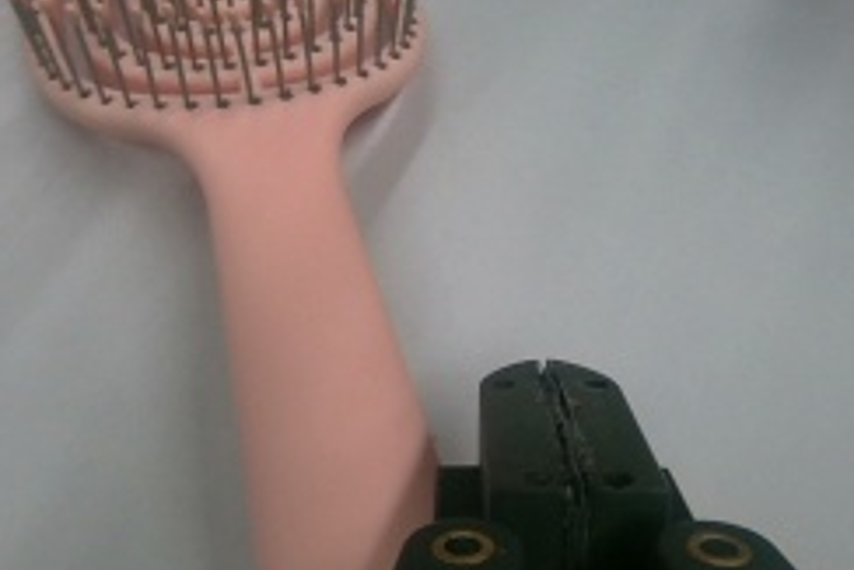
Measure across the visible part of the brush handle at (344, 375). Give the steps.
Physical span ≈ 2.0 cm
Opposite edges: (236, 394), (405, 365)
Span in the image = √((405 − 236)² + (394 − 365)²) = 171 px
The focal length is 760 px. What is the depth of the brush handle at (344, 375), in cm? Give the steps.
Depth = focal length × physical span / span in the image = 760 × 2.0 / 171 = 8.9 cm
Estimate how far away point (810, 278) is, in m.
0.147
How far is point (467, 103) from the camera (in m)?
0.152
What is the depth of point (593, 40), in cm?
16.4
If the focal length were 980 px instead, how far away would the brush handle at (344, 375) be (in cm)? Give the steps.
Depth = focal length × physical span / span in the image = 980 × 2.0 / 171 = 11.5 cm
